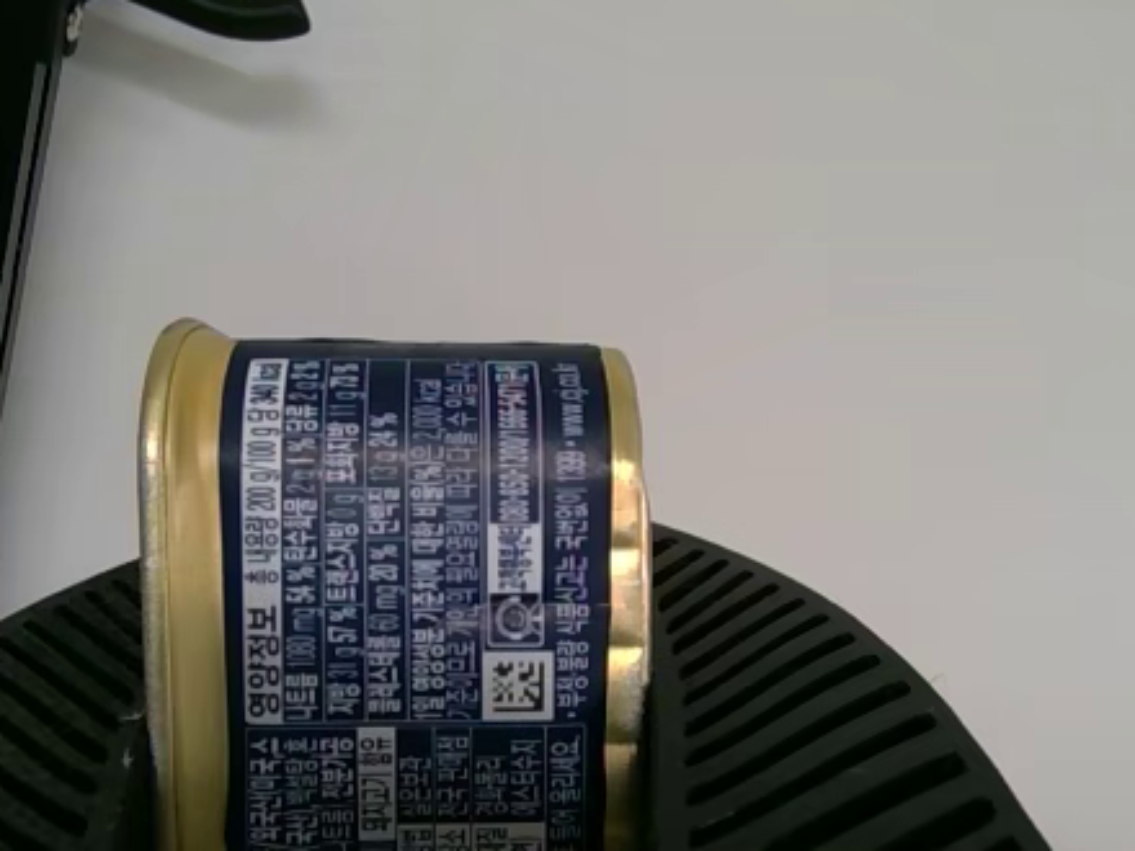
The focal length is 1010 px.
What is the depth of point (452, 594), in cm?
9.7
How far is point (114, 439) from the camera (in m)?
0.453
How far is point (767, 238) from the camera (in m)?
0.438
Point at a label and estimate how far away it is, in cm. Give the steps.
Position in the image: (414, 491)
Edges: (230, 755), (602, 755)
Size in the image = 602 - 230 = 372 px
Real size ≈ 3.6 cm
Depth = focal length * real size / size in the image = 1010 * 3.6 / 372 = 9.8 cm
